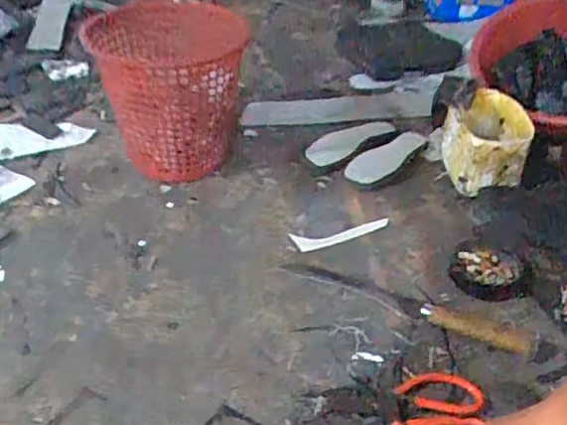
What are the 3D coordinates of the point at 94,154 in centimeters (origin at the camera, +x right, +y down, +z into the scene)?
(-35.2, -10.8, 106.7)

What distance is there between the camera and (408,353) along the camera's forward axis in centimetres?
69.9

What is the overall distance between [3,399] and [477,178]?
0.73 m

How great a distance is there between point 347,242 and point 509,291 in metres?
0.24

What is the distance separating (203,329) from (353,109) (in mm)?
691

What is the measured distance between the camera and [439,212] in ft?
3.04

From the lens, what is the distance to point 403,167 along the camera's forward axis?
1.00 m

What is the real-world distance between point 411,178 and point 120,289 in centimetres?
52.5

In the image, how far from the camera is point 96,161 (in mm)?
1049

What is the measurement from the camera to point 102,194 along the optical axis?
0.97 meters

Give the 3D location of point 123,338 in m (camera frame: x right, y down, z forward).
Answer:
(-0.204, 0.160, 0.729)

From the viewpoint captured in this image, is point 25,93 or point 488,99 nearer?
point 488,99

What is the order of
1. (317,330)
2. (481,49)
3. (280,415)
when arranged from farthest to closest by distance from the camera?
(481,49)
(317,330)
(280,415)

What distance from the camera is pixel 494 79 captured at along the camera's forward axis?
3.322ft

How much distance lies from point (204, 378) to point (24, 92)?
80.0 centimetres

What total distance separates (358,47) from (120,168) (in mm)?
827

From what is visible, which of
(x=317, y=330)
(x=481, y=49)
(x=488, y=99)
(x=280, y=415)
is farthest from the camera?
(x=481, y=49)

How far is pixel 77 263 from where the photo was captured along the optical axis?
82.8 centimetres

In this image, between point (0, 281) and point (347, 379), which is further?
point (0, 281)

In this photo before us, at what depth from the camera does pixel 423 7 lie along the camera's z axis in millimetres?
1664

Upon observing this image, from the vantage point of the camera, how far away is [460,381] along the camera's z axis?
0.66 metres

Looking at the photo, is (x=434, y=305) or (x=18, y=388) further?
(x=434, y=305)

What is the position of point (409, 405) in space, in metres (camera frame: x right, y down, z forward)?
(0.142, 0.218, 0.636)
